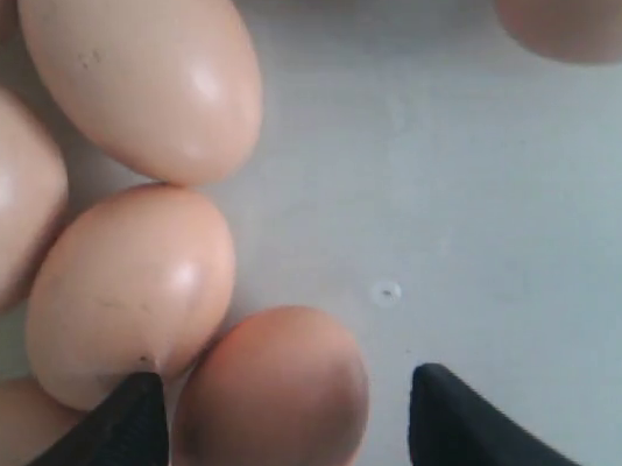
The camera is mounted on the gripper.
Query: Distance of the brown egg at column 271, row 416 from the lens, in centimetres?
Result: about 11.4 centimetres
Query: What is the lateral distance, with direction, from the gripper tips to the brown egg at column 271, row 416, in centimetres?
Result: left: 0.3 centimetres
